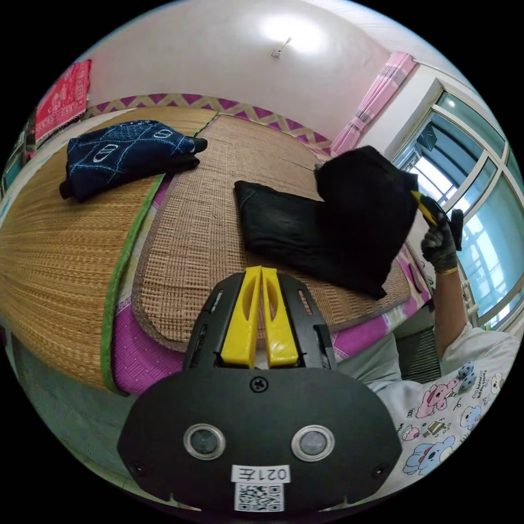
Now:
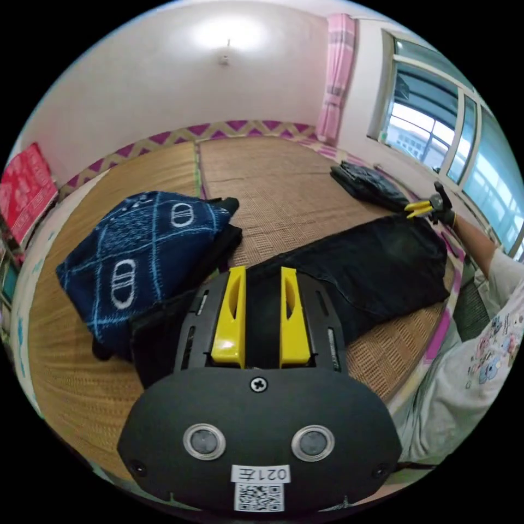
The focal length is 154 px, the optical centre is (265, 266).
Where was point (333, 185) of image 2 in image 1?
[308, 176]
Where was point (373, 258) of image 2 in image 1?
[301, 219]
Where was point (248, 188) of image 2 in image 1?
[229, 149]
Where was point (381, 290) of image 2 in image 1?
[294, 238]
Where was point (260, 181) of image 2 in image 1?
[244, 150]
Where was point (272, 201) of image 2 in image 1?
[240, 160]
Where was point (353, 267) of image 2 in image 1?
[274, 212]
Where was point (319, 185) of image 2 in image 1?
[293, 170]
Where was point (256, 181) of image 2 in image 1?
[241, 149]
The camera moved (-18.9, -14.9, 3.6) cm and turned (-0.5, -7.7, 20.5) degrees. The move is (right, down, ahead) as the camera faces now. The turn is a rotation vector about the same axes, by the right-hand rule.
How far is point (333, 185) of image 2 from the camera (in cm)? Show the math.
In image 1: (308, 176)
Lens distortion: too large to triangulate
Estimated depth ≈ 63.0 cm
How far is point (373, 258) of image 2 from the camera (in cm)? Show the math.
In image 1: (301, 219)
Lens distortion: too large to triangulate
Estimated depth ≈ 35.5 cm
